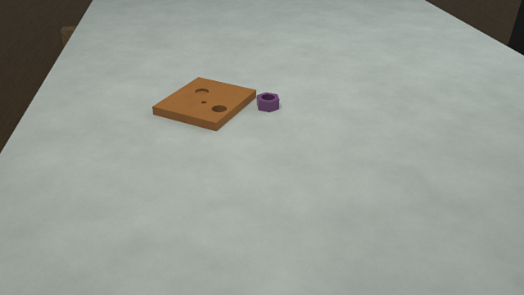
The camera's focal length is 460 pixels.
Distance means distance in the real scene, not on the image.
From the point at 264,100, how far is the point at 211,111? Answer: 6.7 centimetres
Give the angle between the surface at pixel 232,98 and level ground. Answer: 0°
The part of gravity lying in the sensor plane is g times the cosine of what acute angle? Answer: 31°
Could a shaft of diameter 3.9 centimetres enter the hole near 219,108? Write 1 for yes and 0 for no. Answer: 0
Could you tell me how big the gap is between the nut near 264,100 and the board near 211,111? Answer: 1.0 centimetres
